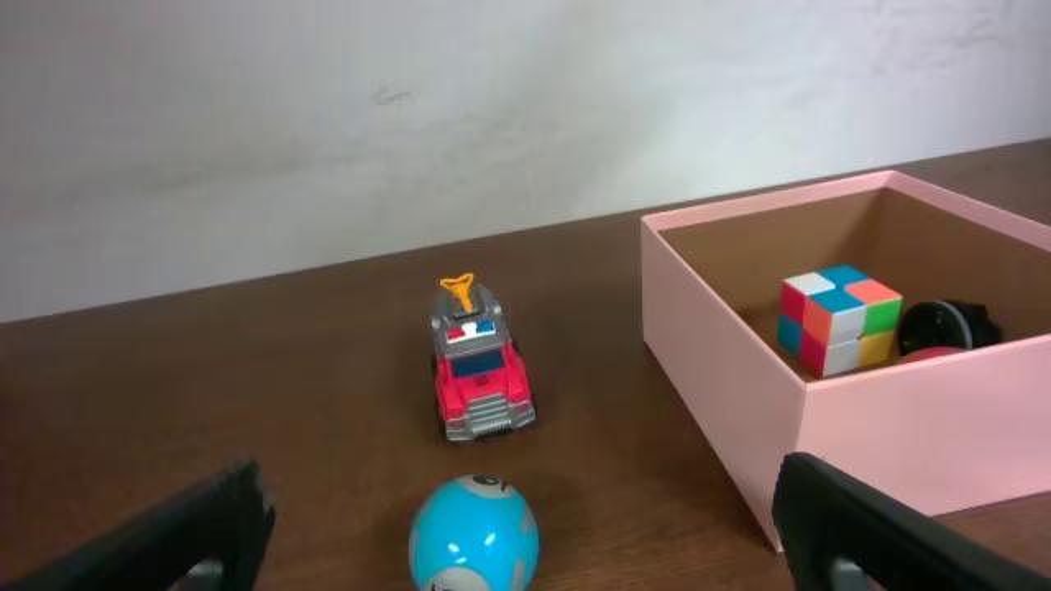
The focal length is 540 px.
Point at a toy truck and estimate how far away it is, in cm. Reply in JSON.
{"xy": [486, 404], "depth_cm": 32.7}
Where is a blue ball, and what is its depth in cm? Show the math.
Pixel: (477, 536)
Opposite edges: (411, 532), (537, 532)
Size in pixels = 537 - 411 = 126 px
Real size ≈ 5.7 cm
Distance = focal length · real size / size in pixels = 540 · 5.7 / 126 = 24.4 cm
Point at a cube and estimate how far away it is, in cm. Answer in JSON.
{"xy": [841, 309], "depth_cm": 32.9}
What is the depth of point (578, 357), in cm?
41.2
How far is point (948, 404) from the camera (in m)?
0.219
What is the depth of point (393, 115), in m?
0.559
